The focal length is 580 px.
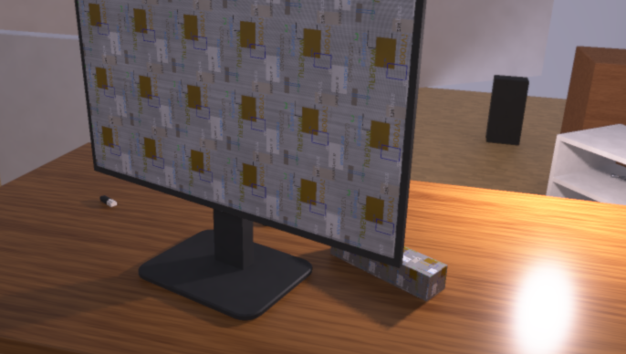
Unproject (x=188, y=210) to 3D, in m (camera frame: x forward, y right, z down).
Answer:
(1.068, -0.229, 0.061)

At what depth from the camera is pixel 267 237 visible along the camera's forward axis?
97.7 cm

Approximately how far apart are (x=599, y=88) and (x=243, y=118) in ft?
6.584

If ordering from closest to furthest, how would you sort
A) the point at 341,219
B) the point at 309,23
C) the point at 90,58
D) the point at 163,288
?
the point at 309,23
the point at 341,219
the point at 163,288
the point at 90,58

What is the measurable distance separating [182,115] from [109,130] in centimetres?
16.6

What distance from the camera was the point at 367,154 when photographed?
673 millimetres

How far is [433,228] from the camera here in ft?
3.356

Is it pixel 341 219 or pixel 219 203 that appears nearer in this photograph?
pixel 341 219

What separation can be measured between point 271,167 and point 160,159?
208mm

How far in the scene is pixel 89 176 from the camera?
1.206 metres

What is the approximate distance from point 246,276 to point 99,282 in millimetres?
210

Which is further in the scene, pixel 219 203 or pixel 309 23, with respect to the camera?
pixel 219 203

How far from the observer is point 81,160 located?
129.3 centimetres

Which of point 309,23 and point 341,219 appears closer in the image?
point 309,23

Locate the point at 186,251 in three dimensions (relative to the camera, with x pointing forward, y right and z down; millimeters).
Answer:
(909, -197, 116)

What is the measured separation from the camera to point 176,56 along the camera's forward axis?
787 millimetres

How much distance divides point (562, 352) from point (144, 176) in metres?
0.639

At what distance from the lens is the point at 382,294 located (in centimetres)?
82.8

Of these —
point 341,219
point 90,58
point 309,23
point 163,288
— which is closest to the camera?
point 309,23

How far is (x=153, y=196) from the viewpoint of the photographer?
1.121 m

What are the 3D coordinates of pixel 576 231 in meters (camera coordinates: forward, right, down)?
(1.026, 0.472, 0.097)

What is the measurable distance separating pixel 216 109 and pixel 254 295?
0.260m

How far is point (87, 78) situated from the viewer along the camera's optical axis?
903 millimetres
